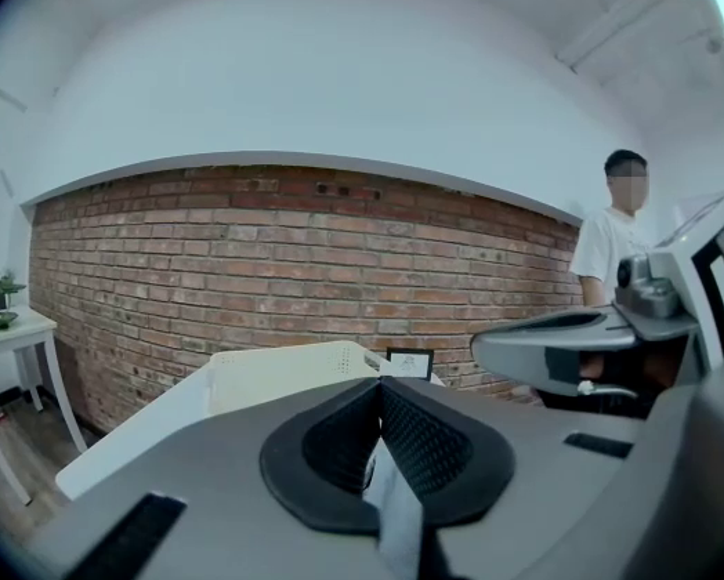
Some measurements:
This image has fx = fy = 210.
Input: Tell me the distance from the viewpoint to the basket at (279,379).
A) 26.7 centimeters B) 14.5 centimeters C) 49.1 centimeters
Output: C
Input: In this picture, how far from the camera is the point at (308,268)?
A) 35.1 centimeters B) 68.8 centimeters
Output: B
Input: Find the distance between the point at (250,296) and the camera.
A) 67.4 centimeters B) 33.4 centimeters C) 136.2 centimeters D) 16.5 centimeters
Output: A
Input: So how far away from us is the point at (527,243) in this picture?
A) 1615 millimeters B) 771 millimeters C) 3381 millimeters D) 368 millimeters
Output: B
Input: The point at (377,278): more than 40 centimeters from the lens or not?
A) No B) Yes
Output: B
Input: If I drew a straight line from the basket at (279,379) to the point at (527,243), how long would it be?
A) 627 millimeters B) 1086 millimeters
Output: B
